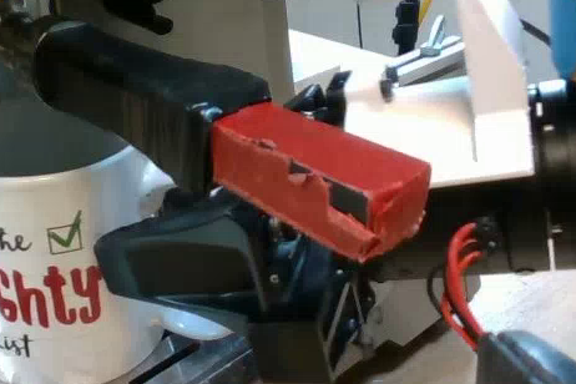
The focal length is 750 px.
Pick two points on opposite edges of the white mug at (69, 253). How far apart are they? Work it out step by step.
Physical size ≈ 12.1 cm
Endpoints: (11, 100), (116, 376)
Apparent size = √((116 − 11)² + (376 − 100)²) = 295 px
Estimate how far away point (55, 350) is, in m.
0.298
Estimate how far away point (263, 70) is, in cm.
43.2
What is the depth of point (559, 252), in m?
0.231
